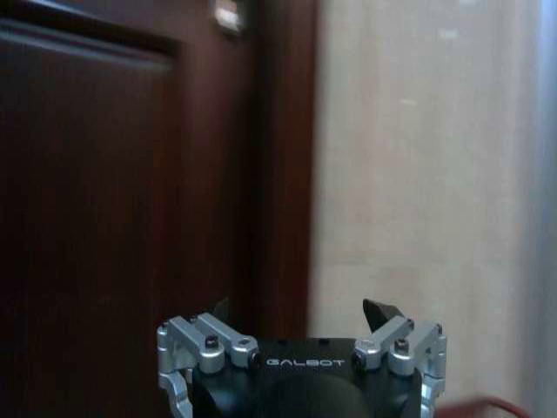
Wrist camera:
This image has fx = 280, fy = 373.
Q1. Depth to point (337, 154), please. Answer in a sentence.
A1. I'd say 43.5 cm.

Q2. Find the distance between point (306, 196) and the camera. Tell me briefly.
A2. Roughly 41.3 cm from the viewpoint.

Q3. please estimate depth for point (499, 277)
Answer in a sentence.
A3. It's about 53.1 cm away.

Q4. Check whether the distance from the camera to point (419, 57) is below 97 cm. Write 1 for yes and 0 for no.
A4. 1

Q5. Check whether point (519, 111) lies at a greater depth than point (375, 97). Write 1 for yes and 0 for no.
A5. 1

